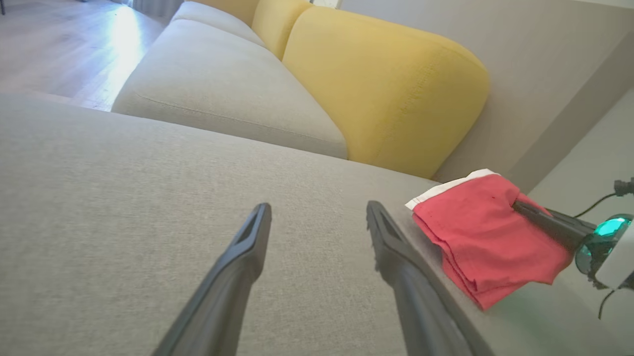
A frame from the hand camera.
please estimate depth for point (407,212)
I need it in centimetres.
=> 38.0 centimetres
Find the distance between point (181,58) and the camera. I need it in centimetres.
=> 62.4 centimetres
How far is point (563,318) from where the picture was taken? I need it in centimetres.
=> 33.7 centimetres
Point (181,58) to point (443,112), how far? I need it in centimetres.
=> 71.4 centimetres
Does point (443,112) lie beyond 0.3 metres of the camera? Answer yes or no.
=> yes
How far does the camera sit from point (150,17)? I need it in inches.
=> 98.9 inches
